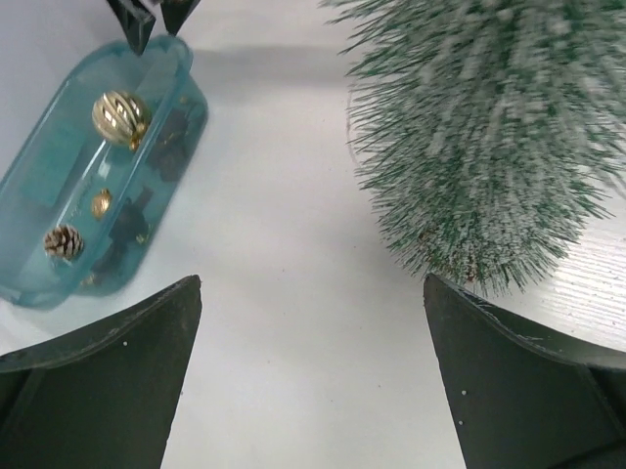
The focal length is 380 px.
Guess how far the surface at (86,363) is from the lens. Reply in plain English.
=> The range from the camera to the surface at (86,363) is 75 mm.
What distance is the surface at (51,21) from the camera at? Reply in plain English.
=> In this image, the depth of the surface at (51,21) is roughly 525 mm.
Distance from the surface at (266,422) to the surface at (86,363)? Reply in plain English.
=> Straight-line distance, the surface at (86,363) to the surface at (266,422): 289 mm.
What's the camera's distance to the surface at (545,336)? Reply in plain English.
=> In camera coordinates, the surface at (545,336) has a depth of 85 mm.
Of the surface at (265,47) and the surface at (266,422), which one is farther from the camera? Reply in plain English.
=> Out of the surface at (266,422) and the surface at (265,47), the one further from the camera is the surface at (265,47).
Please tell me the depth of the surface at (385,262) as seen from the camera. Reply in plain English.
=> The range from the camera to the surface at (385,262) is 344 mm.
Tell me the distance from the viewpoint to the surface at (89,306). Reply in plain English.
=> Seen from the camera, the surface at (89,306) lies at a depth of 471 mm.
